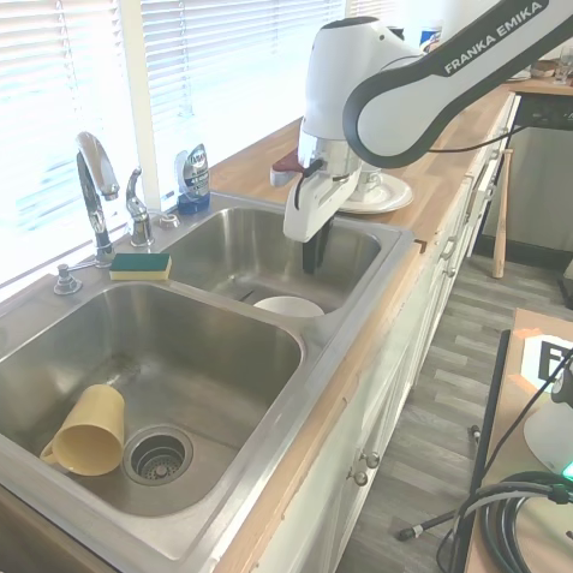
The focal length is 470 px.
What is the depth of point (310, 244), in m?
0.714
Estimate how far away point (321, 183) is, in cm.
62.0
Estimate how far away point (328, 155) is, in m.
0.618
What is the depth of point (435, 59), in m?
0.454
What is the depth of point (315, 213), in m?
0.635
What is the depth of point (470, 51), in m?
0.438
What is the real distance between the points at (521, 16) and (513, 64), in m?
0.038
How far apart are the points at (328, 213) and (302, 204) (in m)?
0.088
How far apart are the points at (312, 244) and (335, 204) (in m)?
0.067
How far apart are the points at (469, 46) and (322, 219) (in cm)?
27.9
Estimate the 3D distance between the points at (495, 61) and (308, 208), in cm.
24.9
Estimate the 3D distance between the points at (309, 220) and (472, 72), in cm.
24.3
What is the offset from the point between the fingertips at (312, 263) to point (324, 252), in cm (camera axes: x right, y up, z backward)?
1.9, 1.7, 0.3
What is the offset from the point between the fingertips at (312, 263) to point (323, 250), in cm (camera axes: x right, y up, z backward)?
1.6, 2.1, 0.5
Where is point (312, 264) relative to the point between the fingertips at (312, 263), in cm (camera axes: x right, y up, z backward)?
-0.5, -0.3, 3.0
